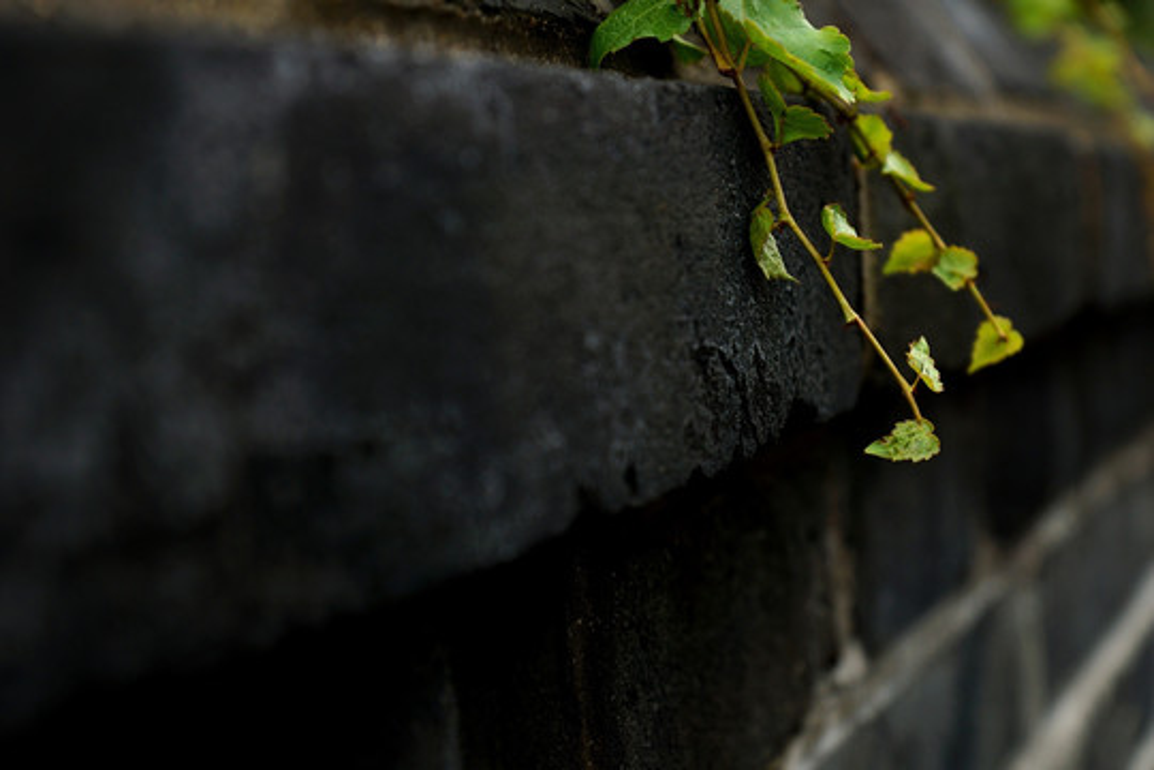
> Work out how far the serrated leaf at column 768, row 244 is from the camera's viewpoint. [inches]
About 21.5 inches.
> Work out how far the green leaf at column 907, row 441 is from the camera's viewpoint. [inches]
About 22.2 inches.
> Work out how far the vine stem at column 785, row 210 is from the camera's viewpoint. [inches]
About 21.3 inches.
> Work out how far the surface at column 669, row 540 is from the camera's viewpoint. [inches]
About 23.5 inches.
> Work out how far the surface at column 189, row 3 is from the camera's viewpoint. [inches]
About 16.5 inches.
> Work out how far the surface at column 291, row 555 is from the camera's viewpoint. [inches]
About 16.0 inches.
